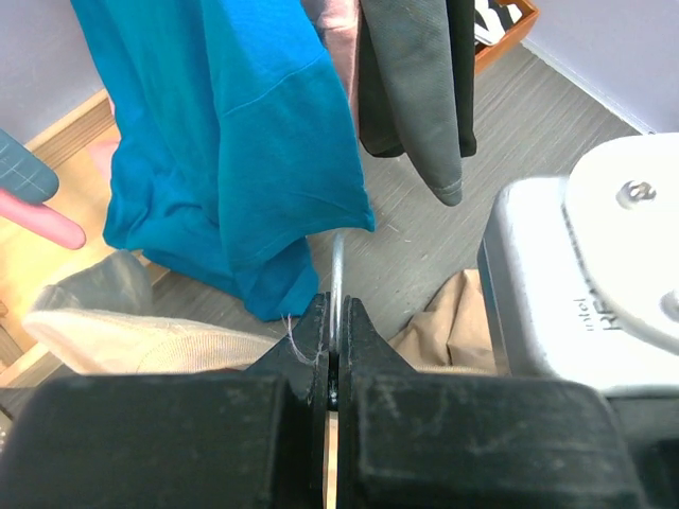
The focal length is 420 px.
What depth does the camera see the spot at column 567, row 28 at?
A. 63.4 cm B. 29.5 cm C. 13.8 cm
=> A
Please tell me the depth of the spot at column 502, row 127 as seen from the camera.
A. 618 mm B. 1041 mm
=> A
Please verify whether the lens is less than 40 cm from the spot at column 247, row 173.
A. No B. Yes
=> B
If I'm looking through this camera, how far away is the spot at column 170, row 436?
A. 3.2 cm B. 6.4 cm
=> A
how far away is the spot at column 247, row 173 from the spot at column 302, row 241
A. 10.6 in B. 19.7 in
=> A
